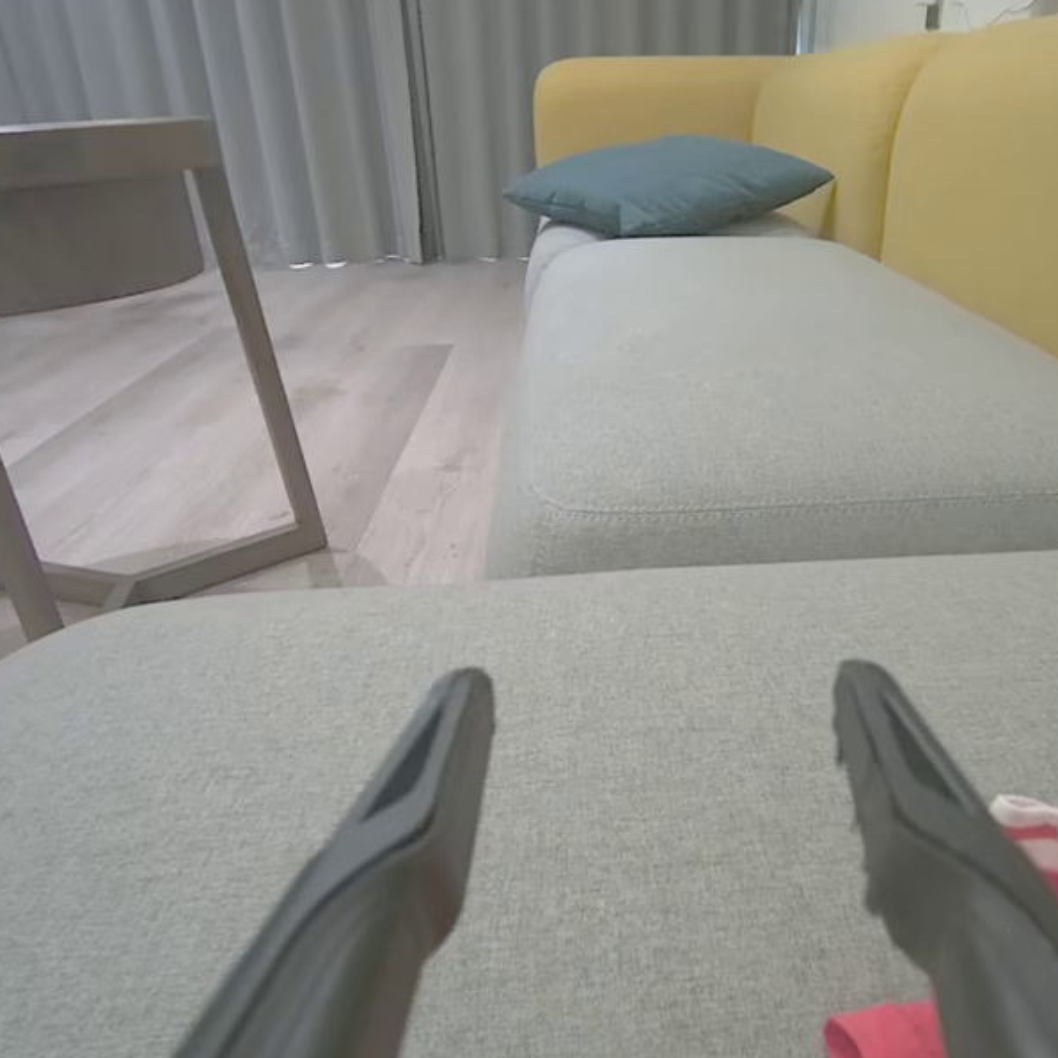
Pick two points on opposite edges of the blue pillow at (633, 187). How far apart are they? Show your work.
Real size ≈ 65.3 cm
Edges: (503, 192), (829, 181)
Size in pixels = √((829 − 503)² + (192 − 181)²) = 326 px
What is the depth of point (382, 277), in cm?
316.5
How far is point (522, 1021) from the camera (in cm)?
21.5
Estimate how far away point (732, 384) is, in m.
0.716
